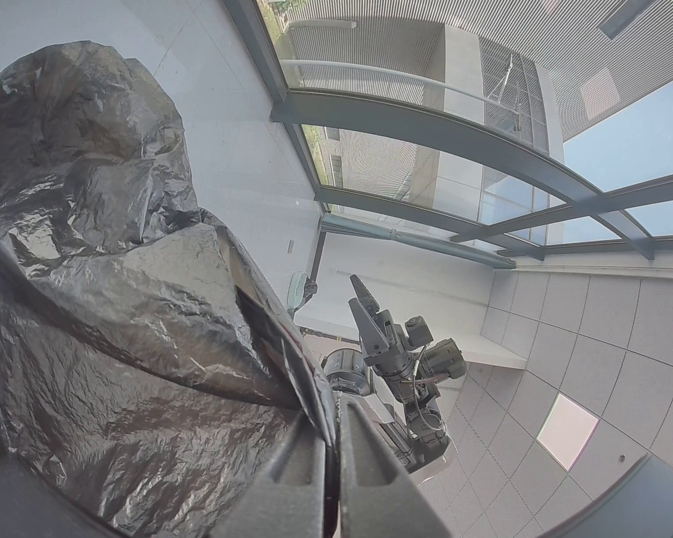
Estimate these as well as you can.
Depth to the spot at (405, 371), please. about 323mm
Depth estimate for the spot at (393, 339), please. about 312mm
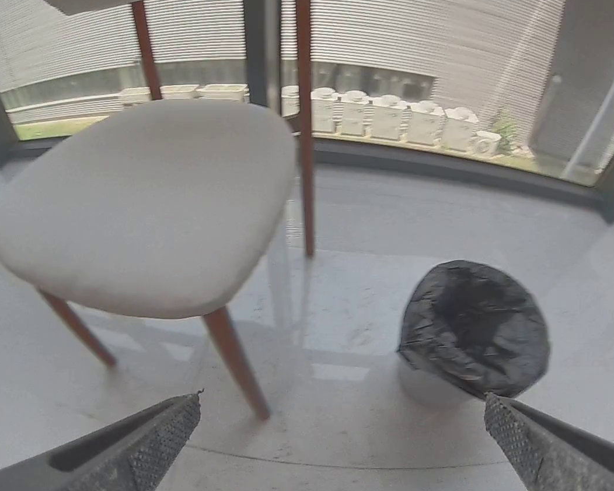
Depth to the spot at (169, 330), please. about 648mm
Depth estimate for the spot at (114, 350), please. about 605mm
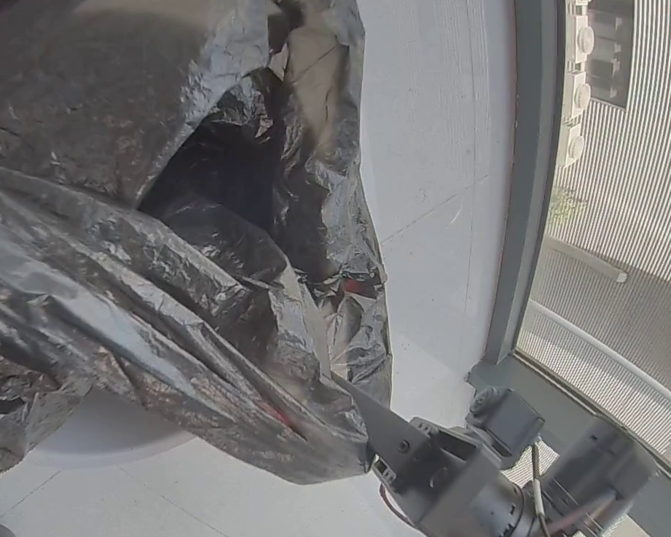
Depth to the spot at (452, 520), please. about 148mm
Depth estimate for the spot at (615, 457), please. about 170mm
